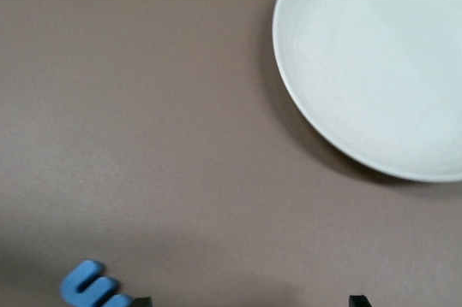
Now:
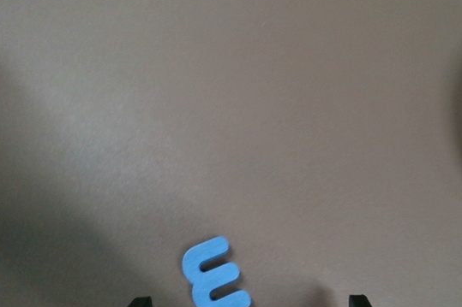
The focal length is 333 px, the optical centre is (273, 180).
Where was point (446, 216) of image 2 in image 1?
[272, 172]
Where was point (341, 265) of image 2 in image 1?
[195, 244]
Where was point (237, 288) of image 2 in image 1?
[116, 293]
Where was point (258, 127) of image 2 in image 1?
[93, 156]
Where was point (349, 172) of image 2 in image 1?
[182, 165]
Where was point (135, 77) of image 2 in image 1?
out of view
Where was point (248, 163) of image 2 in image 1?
[94, 190]
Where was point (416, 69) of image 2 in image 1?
[219, 50]
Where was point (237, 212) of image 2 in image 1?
[97, 234]
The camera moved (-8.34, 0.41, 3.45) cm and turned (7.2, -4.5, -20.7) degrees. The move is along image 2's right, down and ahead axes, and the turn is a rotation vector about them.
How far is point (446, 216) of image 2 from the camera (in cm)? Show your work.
In image 1: (272, 172)
Lens distortion: small
Without the rotation = (272, 172) rotated by (-7.2, 4.5, 20.7) degrees = (293, 218)
Shift in x = 293 - 446 = -153 px
Pixels from centre = 293 - 273 = 20 px
Depth = (focal length * move right - pixels from centre * move ahead) / shift = (333 * (-8.34) - 20 * 3.45) / (-153) = (-2777.22 - 69) / (-153) = -2846.22 / (-153) = 18.6 cm
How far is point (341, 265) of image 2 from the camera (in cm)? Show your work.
In image 1: (195, 244)
Lens distortion: small
Without the rotation = (195, 244) rotated by (-7.2, 4.5, 20.7) degrees = (195, 258)
Shift in x = 195 - 341 = -146 px
Pixels from centre = 195 - 273 = -78 px
Depth = (focal length * move right - pixels from centre * move ahead) / shift = (333 * (-8.34) - (-78) * 3.45) / (-146) = (-2777.22 - (-269.1)) / (-146) = -2508.12 / (-146) = 17.2 cm
